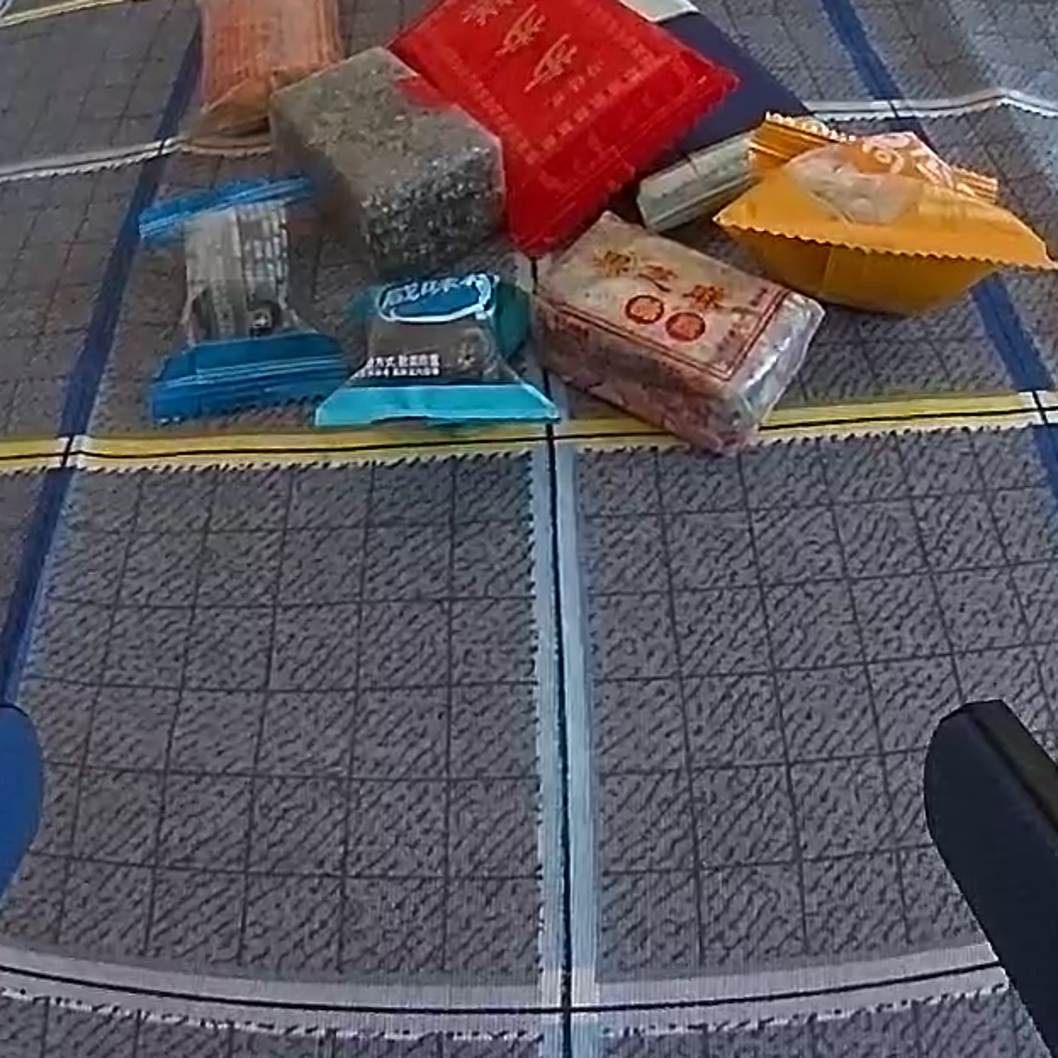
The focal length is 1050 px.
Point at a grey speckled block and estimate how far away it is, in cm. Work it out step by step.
Location: (389, 160)
Edges: (318, 215), (476, 122)
Span in pixels = sqrt((476 - 318)^2 + (215 - 122)^2) = 183 px
Actual span ≈ 4.2 cm
Distance = focal length * actual span / span in pixels = 1050 * 4.2 / 183 = 24.1 cm
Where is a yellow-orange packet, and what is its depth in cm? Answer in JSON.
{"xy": [873, 208], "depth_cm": 19.2}
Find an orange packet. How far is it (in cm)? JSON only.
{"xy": [274, 29], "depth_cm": 29.2}
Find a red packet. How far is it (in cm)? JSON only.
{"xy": [561, 82], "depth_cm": 24.8}
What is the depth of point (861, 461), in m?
0.197
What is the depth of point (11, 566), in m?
0.199
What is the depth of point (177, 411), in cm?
21.9
